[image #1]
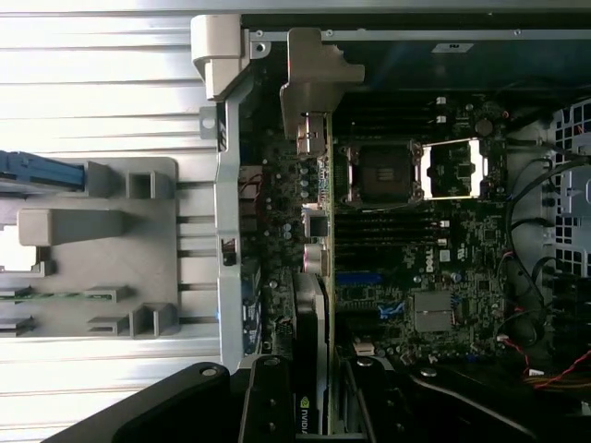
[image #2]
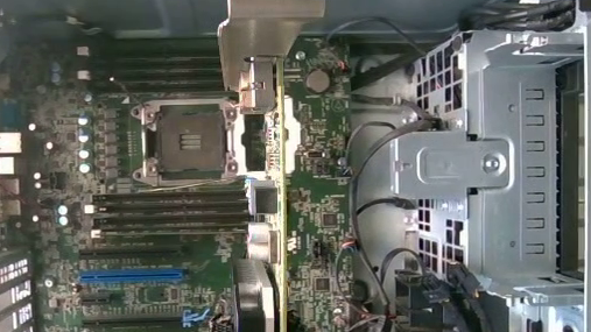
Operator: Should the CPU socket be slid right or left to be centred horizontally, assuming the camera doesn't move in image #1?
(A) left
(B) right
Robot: A
